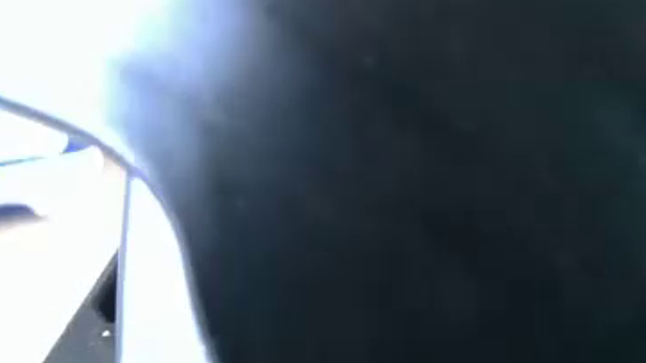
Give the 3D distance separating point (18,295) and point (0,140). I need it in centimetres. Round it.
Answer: 10 centimetres
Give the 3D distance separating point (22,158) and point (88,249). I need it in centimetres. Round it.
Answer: 7 centimetres
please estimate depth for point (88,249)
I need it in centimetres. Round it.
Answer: 40 centimetres
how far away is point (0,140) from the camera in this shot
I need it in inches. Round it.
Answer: 14 inches
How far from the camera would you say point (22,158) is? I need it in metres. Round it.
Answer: 0.37 metres
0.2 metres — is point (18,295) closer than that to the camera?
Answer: Nope
